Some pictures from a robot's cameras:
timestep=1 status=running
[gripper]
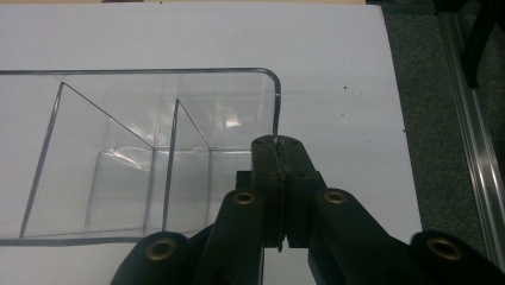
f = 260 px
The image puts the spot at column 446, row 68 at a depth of 930 mm.
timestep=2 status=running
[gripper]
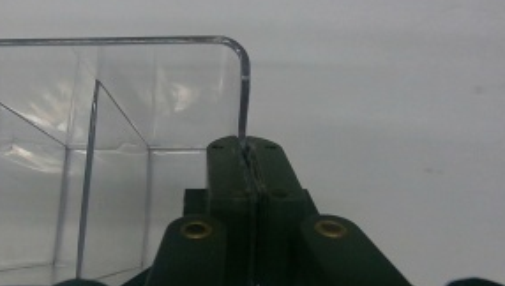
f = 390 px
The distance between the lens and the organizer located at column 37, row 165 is 175 mm.
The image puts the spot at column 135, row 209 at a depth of 177 mm.
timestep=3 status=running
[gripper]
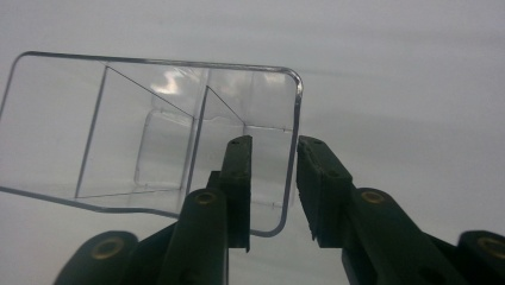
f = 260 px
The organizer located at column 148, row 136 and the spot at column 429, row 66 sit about 214 mm from each other.
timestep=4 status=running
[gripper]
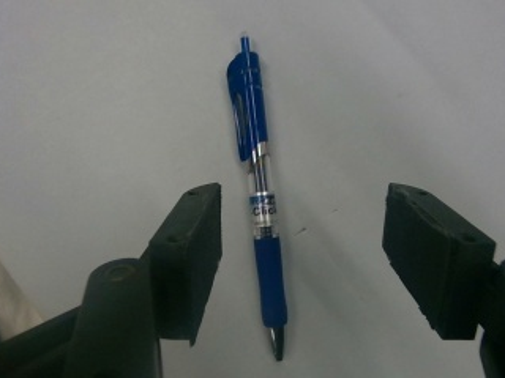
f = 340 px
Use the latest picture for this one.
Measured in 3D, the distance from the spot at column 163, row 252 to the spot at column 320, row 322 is 114 mm.
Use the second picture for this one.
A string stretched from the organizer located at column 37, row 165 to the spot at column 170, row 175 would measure 65 mm.
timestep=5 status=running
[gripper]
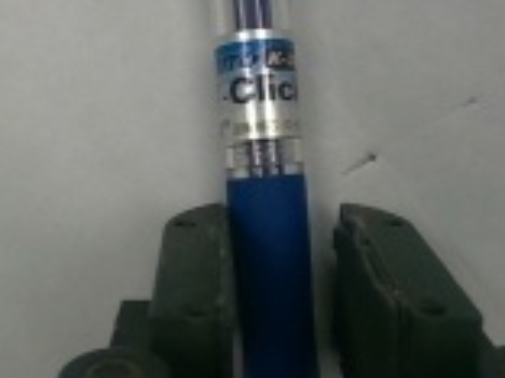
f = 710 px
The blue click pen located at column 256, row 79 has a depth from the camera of 102 mm.
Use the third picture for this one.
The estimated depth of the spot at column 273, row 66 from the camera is 197 mm.
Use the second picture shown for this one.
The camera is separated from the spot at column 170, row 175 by 182 mm.
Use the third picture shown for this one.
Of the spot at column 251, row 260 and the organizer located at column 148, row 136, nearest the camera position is the spot at column 251, row 260.
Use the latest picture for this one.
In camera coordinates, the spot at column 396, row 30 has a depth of 111 mm.
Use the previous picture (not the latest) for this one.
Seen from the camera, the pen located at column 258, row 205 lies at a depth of 155 mm.
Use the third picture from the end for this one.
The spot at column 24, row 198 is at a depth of 228 mm.
